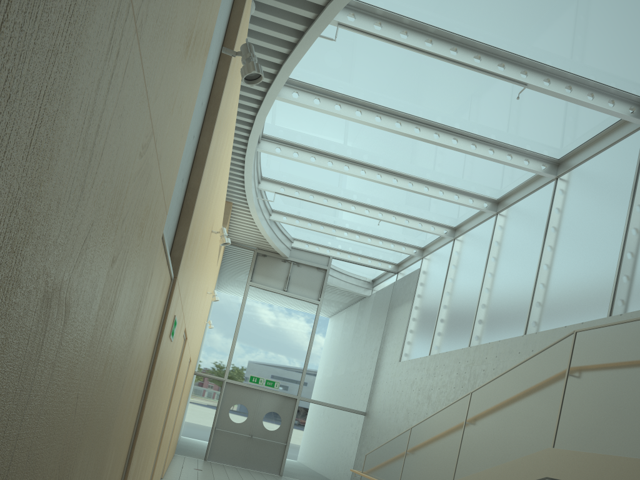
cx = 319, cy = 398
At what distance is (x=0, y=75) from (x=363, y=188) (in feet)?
34.2

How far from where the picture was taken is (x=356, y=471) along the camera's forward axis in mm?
8750

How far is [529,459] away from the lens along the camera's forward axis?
4621 mm

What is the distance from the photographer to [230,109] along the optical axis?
4049mm

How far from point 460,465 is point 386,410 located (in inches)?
285

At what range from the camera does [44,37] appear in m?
0.67

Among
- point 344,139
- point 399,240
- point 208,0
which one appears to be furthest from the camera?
point 399,240

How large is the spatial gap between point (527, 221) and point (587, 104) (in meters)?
2.48

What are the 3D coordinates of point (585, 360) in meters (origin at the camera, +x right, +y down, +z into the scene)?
(2.13, -0.31, 4.26)

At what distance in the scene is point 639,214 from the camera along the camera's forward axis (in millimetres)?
6290

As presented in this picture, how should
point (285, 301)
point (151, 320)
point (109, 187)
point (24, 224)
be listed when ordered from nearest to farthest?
point (24, 224) < point (109, 187) < point (151, 320) < point (285, 301)

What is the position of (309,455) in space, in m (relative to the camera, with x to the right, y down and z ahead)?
(-0.29, 1.53, 14.22)

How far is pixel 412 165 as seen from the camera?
9.03 meters

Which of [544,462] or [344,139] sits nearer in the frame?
[544,462]

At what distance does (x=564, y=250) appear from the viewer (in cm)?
757

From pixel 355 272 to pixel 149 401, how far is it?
12.0 metres

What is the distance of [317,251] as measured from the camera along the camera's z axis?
14.3 meters

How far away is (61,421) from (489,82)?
7.18 metres

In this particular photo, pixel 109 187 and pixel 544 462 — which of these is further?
pixel 544 462

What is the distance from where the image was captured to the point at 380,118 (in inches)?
298

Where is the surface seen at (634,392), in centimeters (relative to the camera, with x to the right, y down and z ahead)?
(219, -4, 371)

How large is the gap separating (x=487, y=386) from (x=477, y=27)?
3.86 metres

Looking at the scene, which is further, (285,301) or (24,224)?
(285,301)
